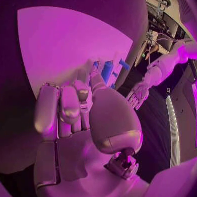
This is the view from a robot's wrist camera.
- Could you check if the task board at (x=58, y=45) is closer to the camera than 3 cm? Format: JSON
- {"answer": false}
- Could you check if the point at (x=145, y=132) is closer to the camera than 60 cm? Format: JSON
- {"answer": false}
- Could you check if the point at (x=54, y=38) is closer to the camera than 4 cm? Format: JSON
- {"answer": false}
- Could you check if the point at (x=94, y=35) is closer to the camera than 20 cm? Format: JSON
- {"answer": true}
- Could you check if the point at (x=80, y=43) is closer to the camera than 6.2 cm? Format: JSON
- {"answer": false}
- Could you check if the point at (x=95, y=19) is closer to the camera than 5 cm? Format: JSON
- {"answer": false}
